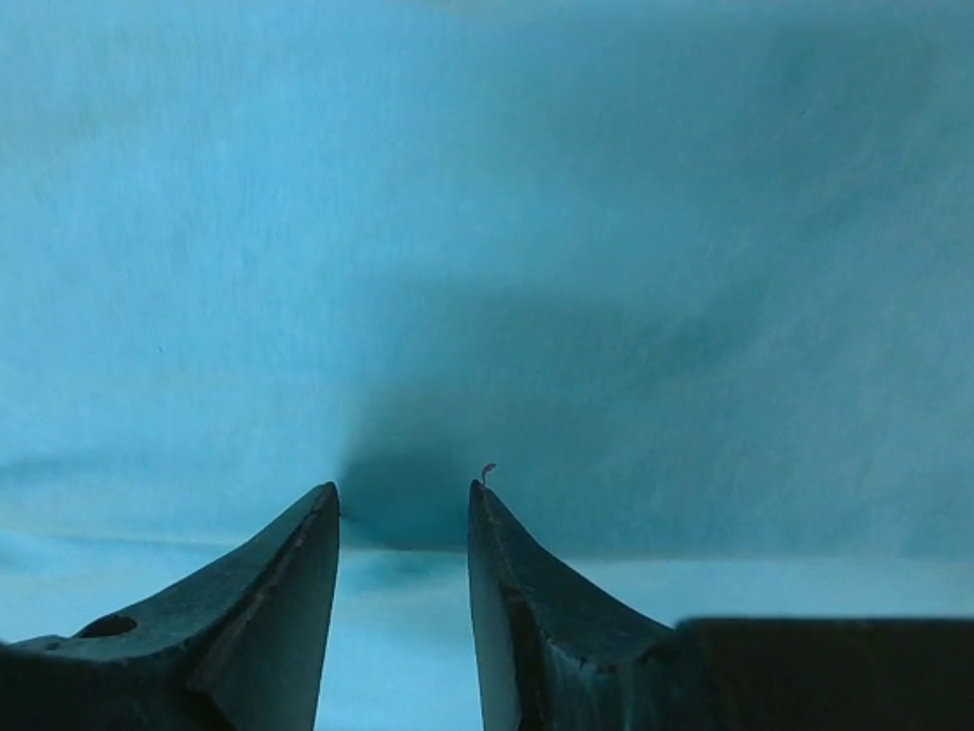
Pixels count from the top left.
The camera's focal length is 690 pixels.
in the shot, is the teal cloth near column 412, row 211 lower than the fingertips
no

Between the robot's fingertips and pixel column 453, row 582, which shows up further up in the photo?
the robot's fingertips

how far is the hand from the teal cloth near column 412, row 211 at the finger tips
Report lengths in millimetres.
61 millimetres

